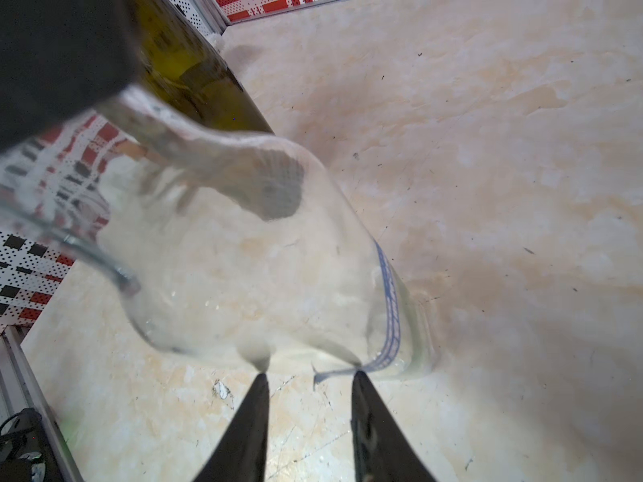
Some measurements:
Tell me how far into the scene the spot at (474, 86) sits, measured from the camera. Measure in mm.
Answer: 291
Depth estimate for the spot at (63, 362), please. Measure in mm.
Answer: 371
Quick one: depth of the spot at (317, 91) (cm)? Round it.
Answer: 39
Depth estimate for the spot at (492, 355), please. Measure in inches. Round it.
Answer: 8
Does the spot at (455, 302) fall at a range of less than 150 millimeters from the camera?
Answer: nope
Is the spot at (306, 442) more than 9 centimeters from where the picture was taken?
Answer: yep
